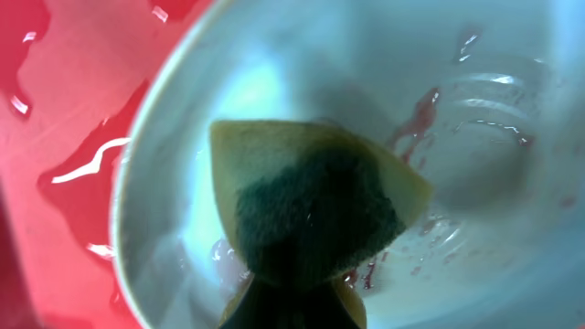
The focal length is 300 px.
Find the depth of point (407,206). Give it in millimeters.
~98 millimeters
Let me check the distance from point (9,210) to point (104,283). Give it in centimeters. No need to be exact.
~4 centimeters
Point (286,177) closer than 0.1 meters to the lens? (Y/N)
Y
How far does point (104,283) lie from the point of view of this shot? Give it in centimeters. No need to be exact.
~11 centimeters
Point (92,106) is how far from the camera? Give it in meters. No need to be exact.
~0.07 meters
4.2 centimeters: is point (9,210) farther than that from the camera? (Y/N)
Y
